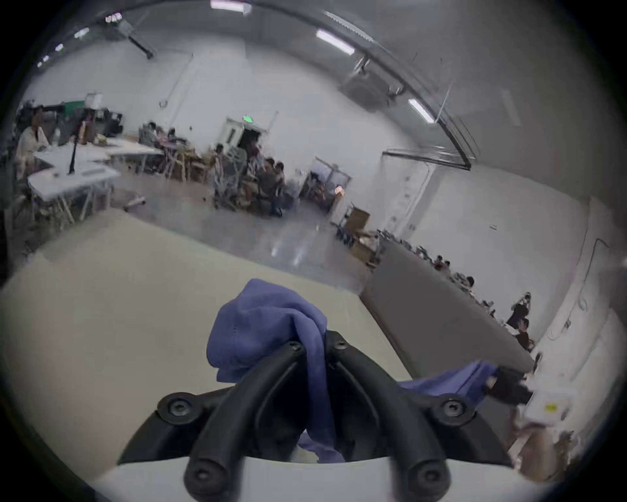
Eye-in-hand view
**Question:** Can you tell how far the spot at pixel <465, 262> is from the camera? I need it in m.
**Answer:** 4.75

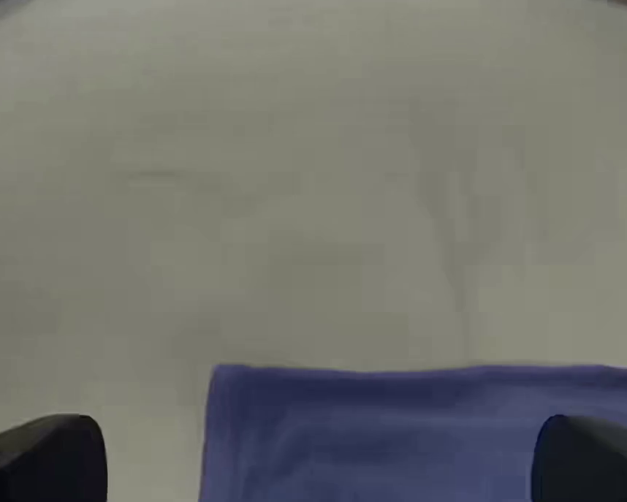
**Question:** Can you tell how far the spot at pixel <278, 450> is from the camera? I need it in m.
**Answer:** 0.19

